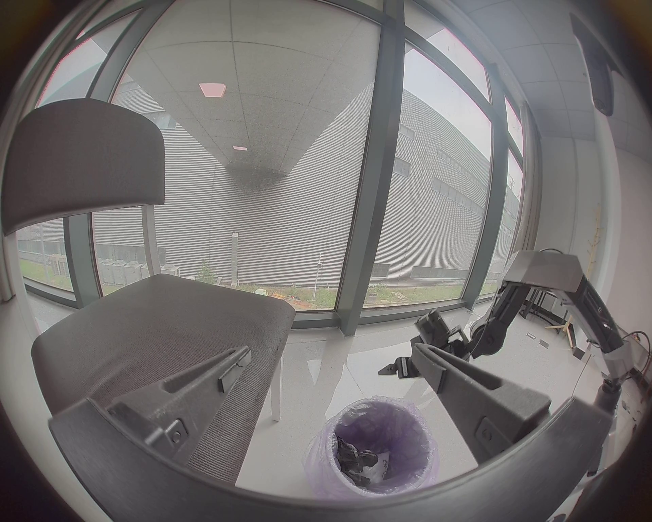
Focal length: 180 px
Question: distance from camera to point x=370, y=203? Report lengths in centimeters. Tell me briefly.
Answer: In this image, the depth of point x=370, y=203 is roughly 76 cm.

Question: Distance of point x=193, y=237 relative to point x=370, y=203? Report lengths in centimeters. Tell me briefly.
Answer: The segment joining point x=370, y=203 and point x=193, y=237 has a length of 81 cm.

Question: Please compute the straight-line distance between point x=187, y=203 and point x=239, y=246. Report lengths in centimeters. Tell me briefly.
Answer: As the crow flies, point x=187, y=203 to point x=239, y=246 is 31 cm.

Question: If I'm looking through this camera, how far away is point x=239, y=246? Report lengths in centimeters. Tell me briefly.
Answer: The z-distance from the camera to point x=239, y=246 is 75 cm.

